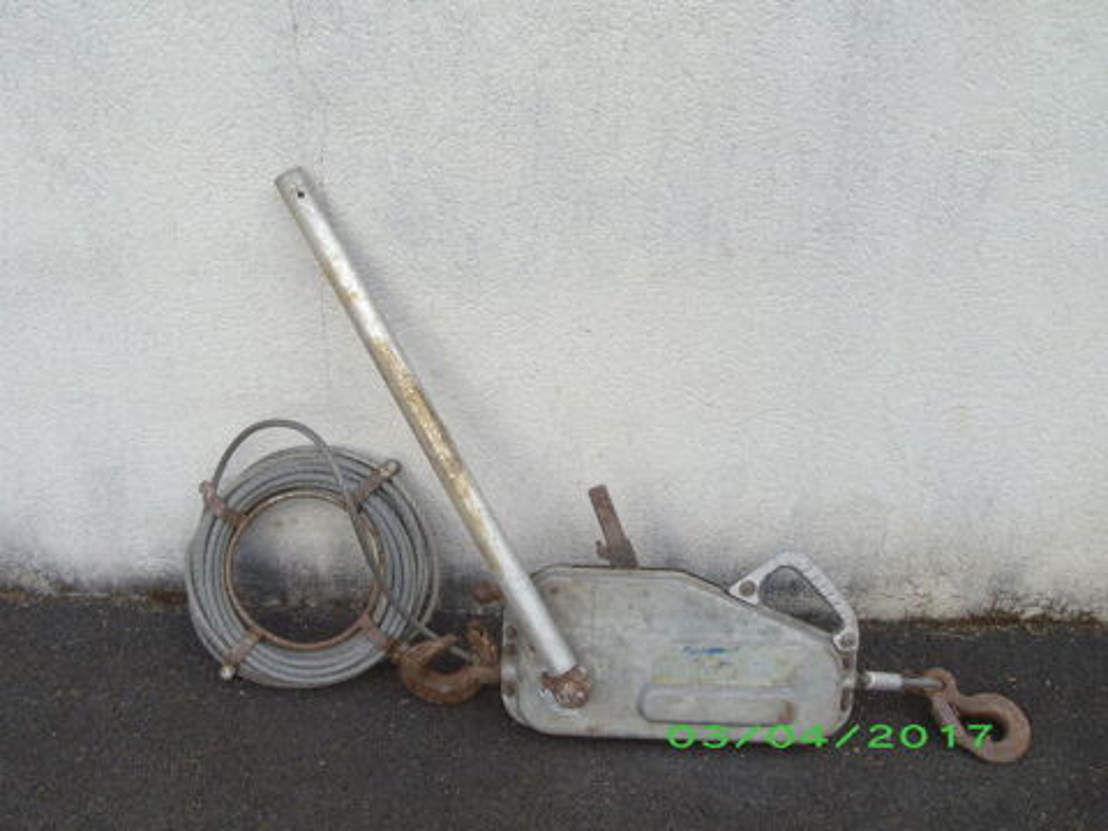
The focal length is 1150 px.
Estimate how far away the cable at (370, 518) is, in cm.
150.5
